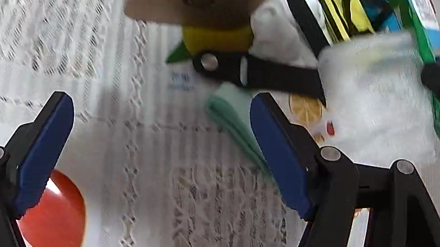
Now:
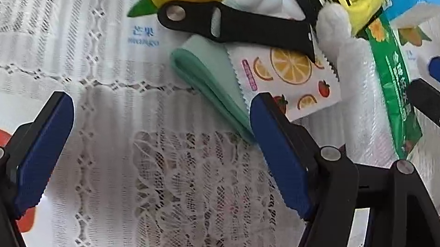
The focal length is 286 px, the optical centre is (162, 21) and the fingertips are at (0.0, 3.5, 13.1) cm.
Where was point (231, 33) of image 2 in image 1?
[256, 80]
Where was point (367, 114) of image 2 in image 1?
[372, 146]
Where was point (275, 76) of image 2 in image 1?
[292, 118]
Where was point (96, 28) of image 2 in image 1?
[138, 73]
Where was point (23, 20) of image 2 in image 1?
[68, 63]
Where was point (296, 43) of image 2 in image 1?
[311, 90]
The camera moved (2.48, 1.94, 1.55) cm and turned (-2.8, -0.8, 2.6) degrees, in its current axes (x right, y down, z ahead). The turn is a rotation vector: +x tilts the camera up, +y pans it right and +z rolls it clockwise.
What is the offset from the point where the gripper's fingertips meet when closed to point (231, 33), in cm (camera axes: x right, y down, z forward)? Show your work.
In image 1: (256, 80)
Lens distortion: too large to triangulate
Depth ≈ 15.4 cm
Right of the camera = (x − centre x) × depth / focal length = (231 − 162) × 15.4 / 286 = 3.7 cm
Down from the camera = (y − centre y) × depth / focal length = (33 − 21) × 15.4 / 286 = 0.6 cm
Offset = (right, down, depth) − fingertips = (3.7, 0.6, 15.4) − (0.0, 3.5, 13.1) = (3.7, -2.9, 2.3) cm
Would closing now pinch that exact spot? no
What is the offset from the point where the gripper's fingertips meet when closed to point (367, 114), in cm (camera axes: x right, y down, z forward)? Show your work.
In image 1: (372, 146)
Lens distortion: too large to triangulate
Depth ≈ 13.6 cm
Right of the camera ≈ 12.7 cm
Down from the camera ≈ 5.7 cm
Offset = (right, down, depth) − fingertips = (12.7, 5.7, 13.6) − (0.0, 3.5, 13.1) = (12.7, 2.2, 0.5) cm
Would closing now pinch that exact spot? no
